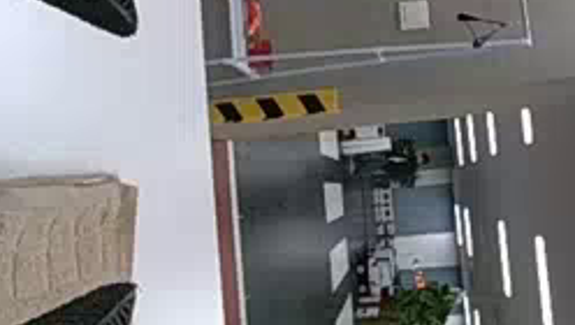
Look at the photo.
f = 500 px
(1) Find the depth of the surface at column 562, row 152. (Unit: m) Leave out the unit.
Solution: 4.89
(2) How far apart, point to point, are the surface at column 311, row 31 and the surface at column 100, row 163? (Unit: m) Leave out the unit.
Solution: 1.88
(3) Report the depth value at the surface at column 100, row 163. (Unit: m) Leave out the unit.
Solution: 0.44
(4) Is the surface at column 441, row 212 more remote from the camera than the surface at column 562, row 309?
Solution: Yes
